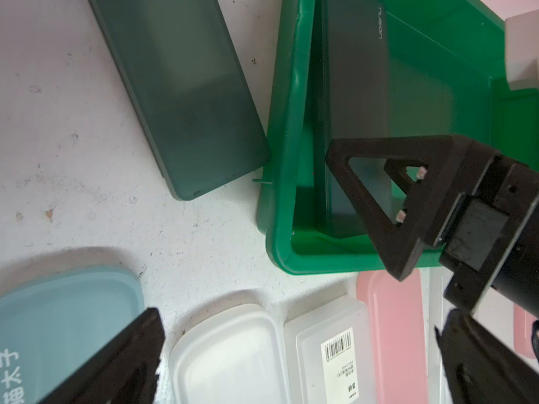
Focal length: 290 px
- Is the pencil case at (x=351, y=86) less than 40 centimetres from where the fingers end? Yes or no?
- yes
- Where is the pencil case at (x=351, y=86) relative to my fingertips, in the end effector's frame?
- right by 4.2 centimetres, up by 3.1 centimetres, forward by 17.8 centimetres
